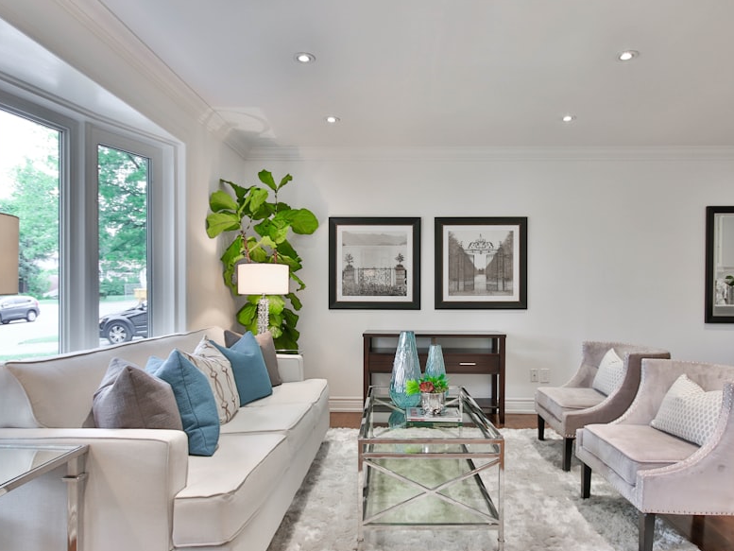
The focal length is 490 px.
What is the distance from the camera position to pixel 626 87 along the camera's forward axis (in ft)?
10.2

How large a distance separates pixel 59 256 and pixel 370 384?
2654mm

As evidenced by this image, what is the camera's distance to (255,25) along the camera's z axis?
99.9 inches

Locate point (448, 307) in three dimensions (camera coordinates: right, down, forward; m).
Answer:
(0.78, 0.31, 4.59)

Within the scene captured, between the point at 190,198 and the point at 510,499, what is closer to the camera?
the point at 510,499

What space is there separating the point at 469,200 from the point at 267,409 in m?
2.81

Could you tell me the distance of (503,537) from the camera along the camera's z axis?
6.74ft

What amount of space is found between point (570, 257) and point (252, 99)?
122 inches

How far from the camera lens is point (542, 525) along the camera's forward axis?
2.24 meters

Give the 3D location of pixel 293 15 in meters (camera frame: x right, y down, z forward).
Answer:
(-0.35, -1.26, 2.43)

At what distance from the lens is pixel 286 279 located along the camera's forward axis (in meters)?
3.88

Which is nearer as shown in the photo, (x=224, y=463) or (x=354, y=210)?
(x=224, y=463)

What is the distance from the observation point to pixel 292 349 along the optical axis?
437 centimetres

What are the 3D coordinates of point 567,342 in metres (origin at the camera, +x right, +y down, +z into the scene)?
(1.92, 0.64, 4.50)

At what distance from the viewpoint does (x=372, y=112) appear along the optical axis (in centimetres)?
373

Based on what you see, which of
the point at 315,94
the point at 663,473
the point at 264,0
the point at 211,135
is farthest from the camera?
the point at 211,135

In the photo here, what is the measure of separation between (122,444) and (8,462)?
0.30 meters

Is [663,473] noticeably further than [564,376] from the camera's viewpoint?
No

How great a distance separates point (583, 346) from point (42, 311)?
11.5 ft

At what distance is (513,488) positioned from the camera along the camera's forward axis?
2.68 meters

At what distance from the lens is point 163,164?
364cm

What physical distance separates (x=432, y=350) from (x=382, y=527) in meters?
1.00

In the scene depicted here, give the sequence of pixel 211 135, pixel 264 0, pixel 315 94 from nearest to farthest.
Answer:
pixel 264 0 < pixel 315 94 < pixel 211 135
